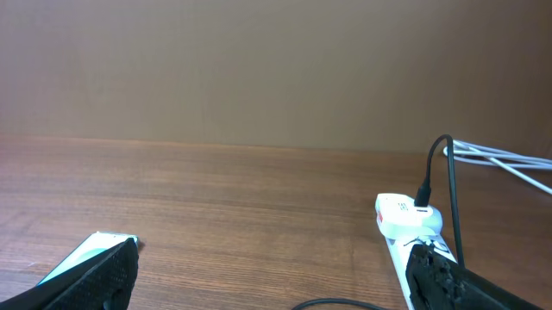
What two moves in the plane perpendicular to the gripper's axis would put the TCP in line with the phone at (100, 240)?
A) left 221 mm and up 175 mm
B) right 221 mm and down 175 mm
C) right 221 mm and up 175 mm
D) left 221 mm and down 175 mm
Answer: D
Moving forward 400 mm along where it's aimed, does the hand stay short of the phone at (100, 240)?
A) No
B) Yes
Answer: A
